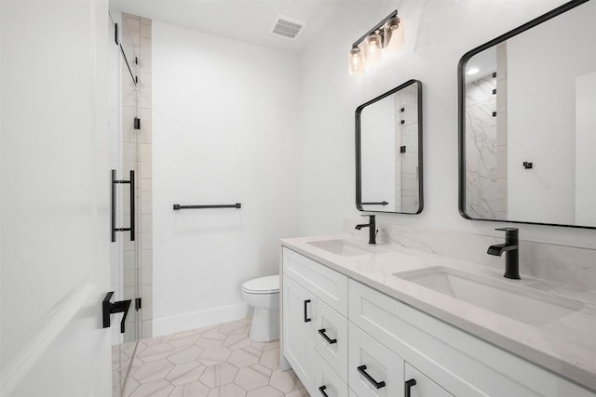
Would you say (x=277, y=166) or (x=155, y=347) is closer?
(x=155, y=347)

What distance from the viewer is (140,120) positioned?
2.19 m

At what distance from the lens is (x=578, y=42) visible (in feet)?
2.93

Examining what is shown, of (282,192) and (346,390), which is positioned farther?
(282,192)

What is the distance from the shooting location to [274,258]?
2697 millimetres

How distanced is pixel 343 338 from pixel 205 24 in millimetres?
2531

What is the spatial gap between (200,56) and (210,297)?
211cm

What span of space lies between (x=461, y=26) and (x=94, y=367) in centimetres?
176

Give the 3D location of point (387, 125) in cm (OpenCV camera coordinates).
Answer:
(55, -45, 170)

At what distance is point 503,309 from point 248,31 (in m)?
2.59

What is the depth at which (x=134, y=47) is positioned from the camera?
2.16 m

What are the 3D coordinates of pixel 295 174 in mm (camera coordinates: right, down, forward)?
(-24, -245, 2801)

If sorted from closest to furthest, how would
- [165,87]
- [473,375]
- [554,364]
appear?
[554,364], [473,375], [165,87]

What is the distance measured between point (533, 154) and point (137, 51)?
2.64 meters

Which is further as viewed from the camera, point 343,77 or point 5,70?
point 343,77

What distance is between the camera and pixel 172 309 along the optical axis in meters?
2.30

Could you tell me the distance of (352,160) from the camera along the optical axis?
2.03 metres

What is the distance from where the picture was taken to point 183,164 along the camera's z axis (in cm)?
235

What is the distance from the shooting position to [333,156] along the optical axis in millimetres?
2250

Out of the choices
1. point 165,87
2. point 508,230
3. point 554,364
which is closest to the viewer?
point 554,364

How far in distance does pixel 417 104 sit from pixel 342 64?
35.1 inches

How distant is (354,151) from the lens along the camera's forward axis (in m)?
2.01

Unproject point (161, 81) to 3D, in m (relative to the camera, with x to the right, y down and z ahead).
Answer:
(-1.12, -0.97, 2.28)
